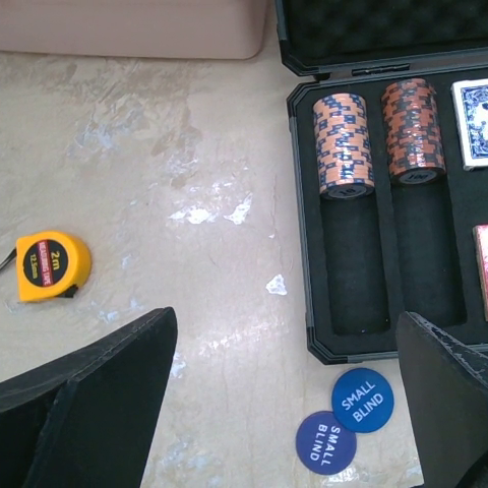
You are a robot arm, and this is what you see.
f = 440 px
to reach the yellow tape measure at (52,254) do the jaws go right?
nope
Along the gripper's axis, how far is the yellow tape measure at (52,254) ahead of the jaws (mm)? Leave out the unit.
156
